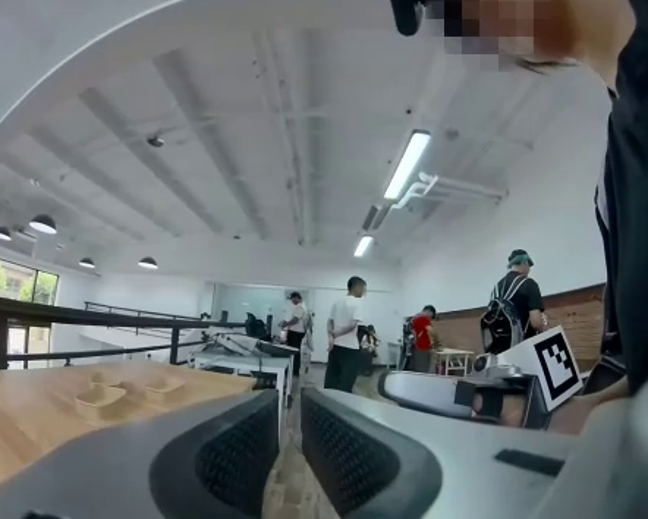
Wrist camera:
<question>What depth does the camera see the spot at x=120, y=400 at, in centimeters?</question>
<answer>Estimated at 42.7 centimeters.</answer>
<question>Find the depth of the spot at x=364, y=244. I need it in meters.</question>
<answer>Close to 4.836 meters.</answer>
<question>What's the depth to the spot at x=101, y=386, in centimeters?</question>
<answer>I'd estimate 43.8 centimeters.</answer>
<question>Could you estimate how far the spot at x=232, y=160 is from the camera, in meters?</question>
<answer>The camera is 3.469 meters from the spot at x=232, y=160.</answer>
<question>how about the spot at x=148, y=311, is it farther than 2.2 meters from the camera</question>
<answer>yes</answer>
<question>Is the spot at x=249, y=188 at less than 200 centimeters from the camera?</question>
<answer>no</answer>
